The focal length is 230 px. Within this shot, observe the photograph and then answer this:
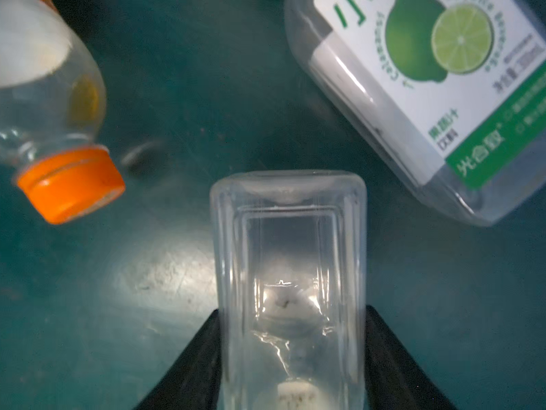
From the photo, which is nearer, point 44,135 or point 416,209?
point 44,135

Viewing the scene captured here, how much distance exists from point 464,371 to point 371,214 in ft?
0.379

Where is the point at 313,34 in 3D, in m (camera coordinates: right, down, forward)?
(0.015, -0.058, 0.079)

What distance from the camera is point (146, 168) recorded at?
0.133m

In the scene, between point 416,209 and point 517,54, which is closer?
point 517,54

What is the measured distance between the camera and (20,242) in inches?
5.68

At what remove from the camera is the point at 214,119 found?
5.00 inches

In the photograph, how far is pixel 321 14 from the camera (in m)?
0.076

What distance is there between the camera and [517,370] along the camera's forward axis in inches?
5.67

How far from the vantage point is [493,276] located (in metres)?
0.135

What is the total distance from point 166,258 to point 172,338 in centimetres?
4.8

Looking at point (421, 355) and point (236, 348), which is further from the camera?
point (421, 355)

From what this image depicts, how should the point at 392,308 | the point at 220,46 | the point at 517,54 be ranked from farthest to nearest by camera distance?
the point at 392,308 > the point at 220,46 > the point at 517,54

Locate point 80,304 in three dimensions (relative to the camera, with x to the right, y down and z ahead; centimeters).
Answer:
(-11.5, 5.5, 14.9)

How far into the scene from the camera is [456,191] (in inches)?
3.47

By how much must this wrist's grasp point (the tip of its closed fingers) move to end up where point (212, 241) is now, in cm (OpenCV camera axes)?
(-4.0, -2.5, 4.1)

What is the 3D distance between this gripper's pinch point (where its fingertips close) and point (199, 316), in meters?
0.073

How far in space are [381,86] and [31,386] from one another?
0.252 m

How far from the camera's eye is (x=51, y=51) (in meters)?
0.088

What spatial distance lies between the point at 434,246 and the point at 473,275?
3.0cm

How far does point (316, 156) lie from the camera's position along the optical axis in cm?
12.7

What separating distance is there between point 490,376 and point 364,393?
4.87 inches

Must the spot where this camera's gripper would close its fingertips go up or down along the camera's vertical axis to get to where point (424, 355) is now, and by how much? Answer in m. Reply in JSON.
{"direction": "down", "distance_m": 0.045}

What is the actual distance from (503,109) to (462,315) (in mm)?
118

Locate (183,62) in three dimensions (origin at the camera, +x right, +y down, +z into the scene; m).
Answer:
(-0.048, -0.072, 0.123)

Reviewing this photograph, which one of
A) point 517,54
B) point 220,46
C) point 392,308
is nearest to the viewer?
point 517,54

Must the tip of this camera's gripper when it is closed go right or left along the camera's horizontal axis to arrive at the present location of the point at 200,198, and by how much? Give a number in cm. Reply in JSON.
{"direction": "left", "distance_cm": 4.6}
